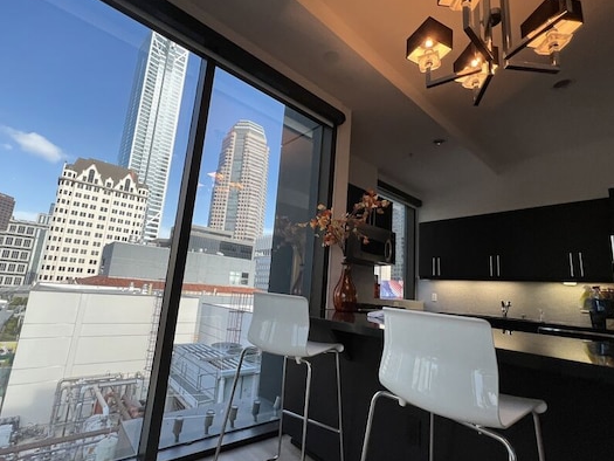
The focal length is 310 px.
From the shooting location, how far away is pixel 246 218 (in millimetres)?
2400

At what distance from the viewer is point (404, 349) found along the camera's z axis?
1033 millimetres

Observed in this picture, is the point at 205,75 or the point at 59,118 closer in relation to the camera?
the point at 59,118

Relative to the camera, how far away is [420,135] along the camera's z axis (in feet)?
11.0

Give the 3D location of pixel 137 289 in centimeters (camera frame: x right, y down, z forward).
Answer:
(-100, 35, 181)

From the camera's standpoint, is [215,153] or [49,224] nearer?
[49,224]

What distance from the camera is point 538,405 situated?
3.14 ft

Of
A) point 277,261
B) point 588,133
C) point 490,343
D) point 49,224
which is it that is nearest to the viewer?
point 490,343

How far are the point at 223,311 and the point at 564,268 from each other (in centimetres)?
372

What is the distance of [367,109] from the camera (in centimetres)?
299

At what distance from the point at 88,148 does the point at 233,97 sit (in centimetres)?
107

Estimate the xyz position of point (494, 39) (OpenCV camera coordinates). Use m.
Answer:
(1.38, -1.41, 2.27)

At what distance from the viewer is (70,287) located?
1.62 meters

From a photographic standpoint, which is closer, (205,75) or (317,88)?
(205,75)

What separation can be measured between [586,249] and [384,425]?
3.31 metres

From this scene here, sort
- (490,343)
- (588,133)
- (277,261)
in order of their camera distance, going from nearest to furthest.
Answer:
1. (490,343)
2. (277,261)
3. (588,133)

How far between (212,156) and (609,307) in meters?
4.09

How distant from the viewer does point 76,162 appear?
1.66m

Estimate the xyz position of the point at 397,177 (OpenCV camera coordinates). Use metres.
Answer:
(1.35, -0.80, 4.60)

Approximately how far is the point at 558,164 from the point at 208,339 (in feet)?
15.1

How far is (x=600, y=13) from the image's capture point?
2.01m

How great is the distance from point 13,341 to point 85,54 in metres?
1.54

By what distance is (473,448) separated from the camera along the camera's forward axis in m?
1.22
